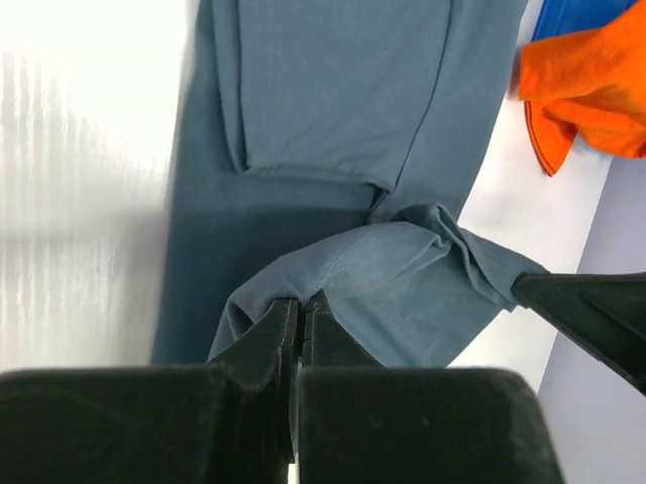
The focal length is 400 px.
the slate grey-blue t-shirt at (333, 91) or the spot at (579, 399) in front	slate grey-blue t-shirt at (333, 91)
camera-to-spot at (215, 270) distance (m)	0.199
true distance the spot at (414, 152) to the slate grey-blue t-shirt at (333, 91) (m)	0.074
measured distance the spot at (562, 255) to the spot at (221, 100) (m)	0.554
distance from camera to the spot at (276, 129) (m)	0.188
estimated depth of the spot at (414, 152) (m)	0.253
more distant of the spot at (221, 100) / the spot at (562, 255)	spot at (562, 255)
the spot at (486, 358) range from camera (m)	0.479
